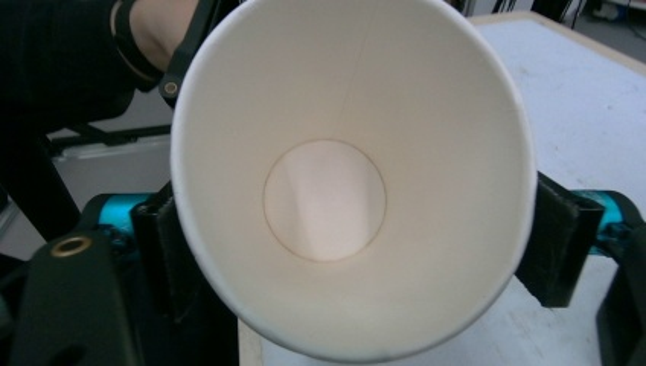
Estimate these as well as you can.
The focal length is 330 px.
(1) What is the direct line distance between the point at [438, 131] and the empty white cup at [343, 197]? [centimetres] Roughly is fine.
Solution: approximately 4 centimetres
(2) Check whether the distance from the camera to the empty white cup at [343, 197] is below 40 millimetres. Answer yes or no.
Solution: no
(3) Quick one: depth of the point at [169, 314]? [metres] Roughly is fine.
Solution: approximately 0.07 metres
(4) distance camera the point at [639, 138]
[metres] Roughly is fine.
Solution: approximately 0.34 metres
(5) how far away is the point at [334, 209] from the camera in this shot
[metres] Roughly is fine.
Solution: approximately 0.10 metres
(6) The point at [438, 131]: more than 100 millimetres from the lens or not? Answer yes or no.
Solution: no
